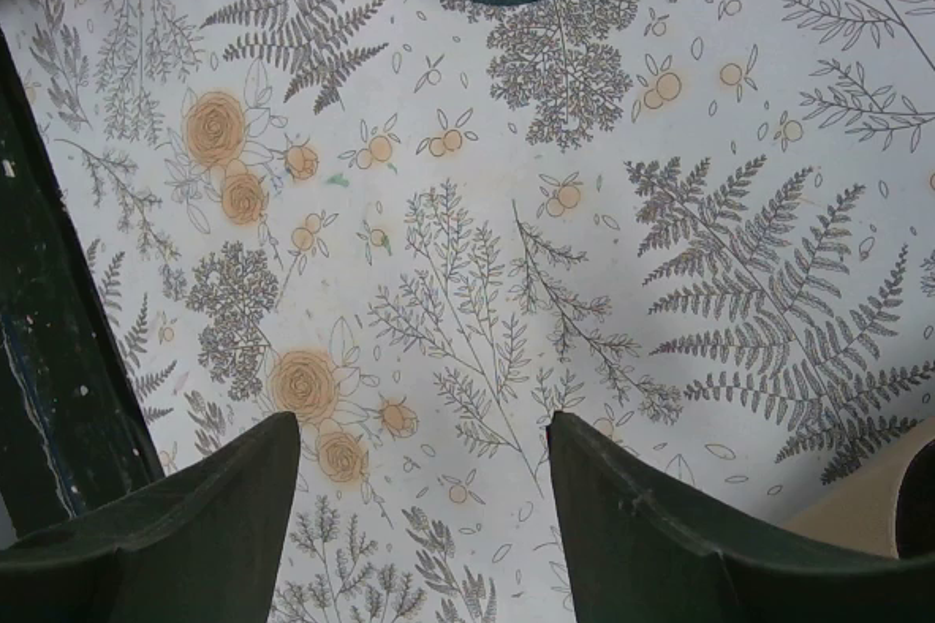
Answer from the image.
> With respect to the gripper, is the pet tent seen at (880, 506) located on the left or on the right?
Right
